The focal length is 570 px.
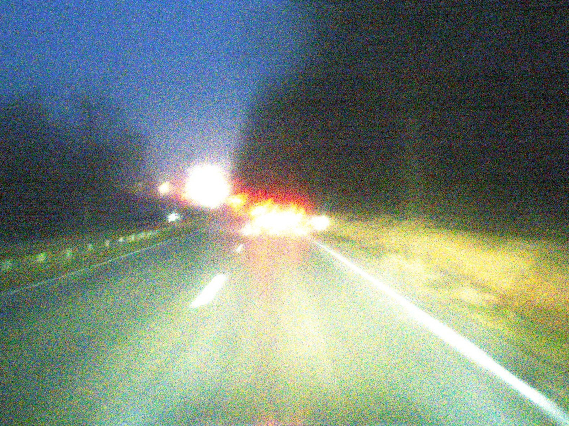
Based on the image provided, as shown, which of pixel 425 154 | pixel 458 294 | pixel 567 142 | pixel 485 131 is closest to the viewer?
pixel 458 294

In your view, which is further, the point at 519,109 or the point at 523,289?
the point at 519,109

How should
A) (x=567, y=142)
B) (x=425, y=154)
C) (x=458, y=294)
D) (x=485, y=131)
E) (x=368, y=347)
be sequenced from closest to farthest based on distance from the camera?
(x=368, y=347), (x=458, y=294), (x=567, y=142), (x=485, y=131), (x=425, y=154)

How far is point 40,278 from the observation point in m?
12.7

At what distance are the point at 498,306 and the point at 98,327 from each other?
220 inches

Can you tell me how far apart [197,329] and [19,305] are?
3.78 metres

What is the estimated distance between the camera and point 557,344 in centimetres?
587

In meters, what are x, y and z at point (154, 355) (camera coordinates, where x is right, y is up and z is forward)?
(-1.39, -1.46, 6.21)

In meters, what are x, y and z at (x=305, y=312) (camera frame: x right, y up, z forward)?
(0.32, -1.42, 8.61)

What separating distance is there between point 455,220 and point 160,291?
13727 mm

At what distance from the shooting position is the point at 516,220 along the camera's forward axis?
51.8 feet

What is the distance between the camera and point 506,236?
13562 millimetres

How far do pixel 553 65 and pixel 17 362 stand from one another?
13231 millimetres

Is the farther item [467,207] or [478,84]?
[467,207]

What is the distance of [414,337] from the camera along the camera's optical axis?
695 cm

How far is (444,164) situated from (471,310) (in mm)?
17263

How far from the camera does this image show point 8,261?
13.0m

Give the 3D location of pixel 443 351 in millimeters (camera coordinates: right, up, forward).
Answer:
(1774, -1474, 6352)

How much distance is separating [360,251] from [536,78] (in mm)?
7231

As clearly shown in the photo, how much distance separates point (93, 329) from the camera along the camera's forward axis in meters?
7.48

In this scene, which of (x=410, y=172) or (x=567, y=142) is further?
(x=410, y=172)

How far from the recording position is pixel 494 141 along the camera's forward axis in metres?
18.1

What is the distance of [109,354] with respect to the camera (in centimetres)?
617
